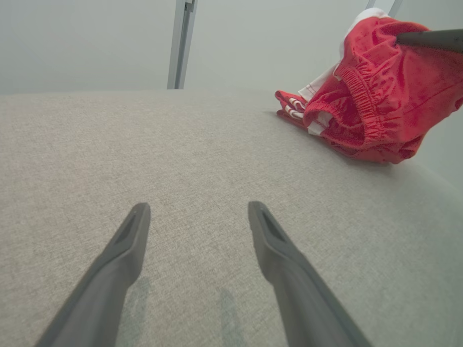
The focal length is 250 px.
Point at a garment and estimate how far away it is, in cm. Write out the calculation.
Position in the image: (394, 88)
Edges: (340, 52), (424, 134)
Span in pixels = √((424 - 340)² + (134 - 52)²) = 117 px
Real span ≈ 14.1 cm
Distance = focal length · real span / span in pixels = 250 · 14.1 / 117 = 30.1 cm
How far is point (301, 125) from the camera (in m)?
0.369
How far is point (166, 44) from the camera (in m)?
0.681
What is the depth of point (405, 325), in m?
0.162
